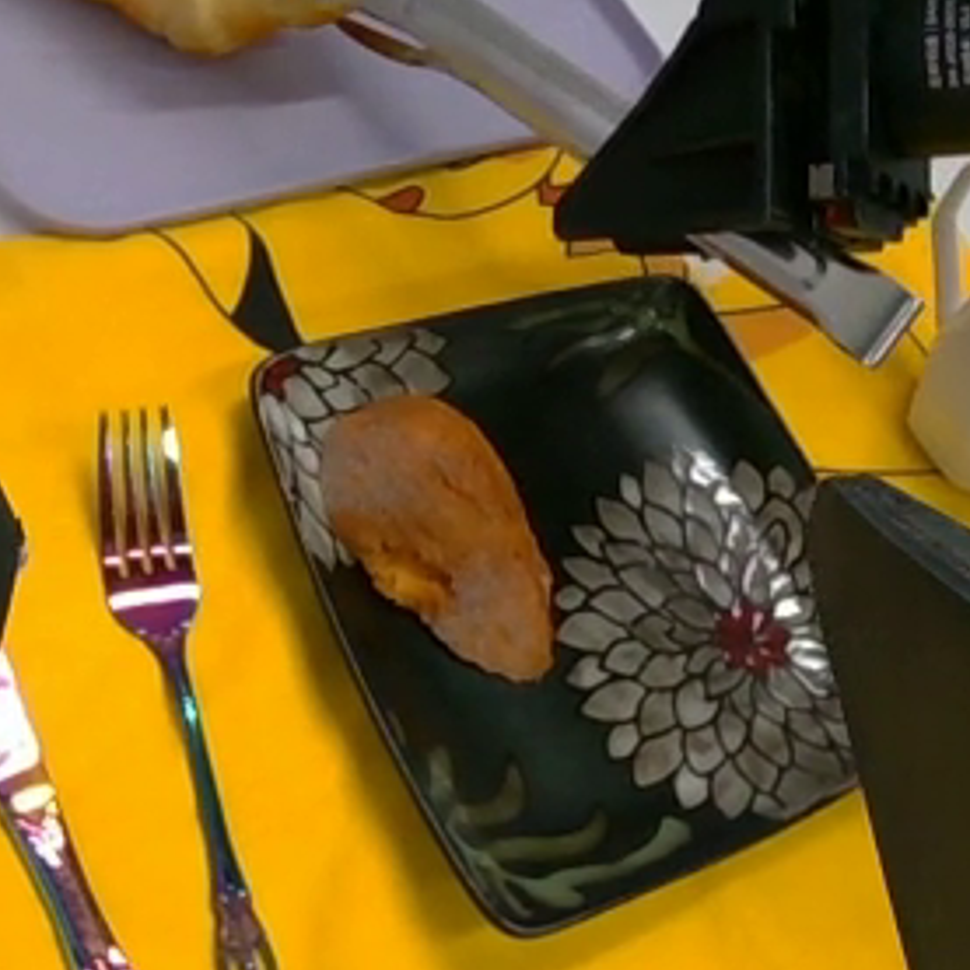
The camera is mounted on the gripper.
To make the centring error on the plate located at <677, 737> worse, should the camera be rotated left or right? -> left
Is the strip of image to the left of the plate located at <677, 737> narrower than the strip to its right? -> no
